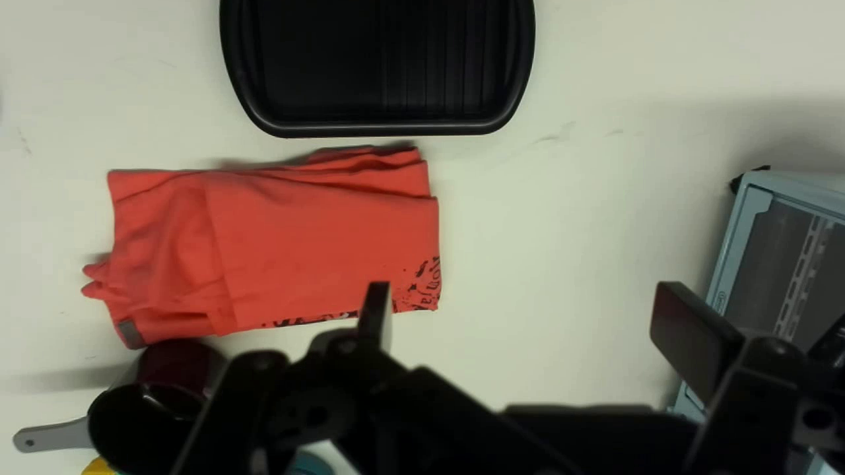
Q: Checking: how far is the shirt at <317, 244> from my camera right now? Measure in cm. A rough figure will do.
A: 46 centimeters.
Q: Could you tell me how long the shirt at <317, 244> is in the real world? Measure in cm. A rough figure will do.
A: 33 centimeters.
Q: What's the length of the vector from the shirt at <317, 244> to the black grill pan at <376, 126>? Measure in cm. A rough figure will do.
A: 12 centimeters.
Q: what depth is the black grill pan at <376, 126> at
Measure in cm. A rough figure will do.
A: 43 centimeters.
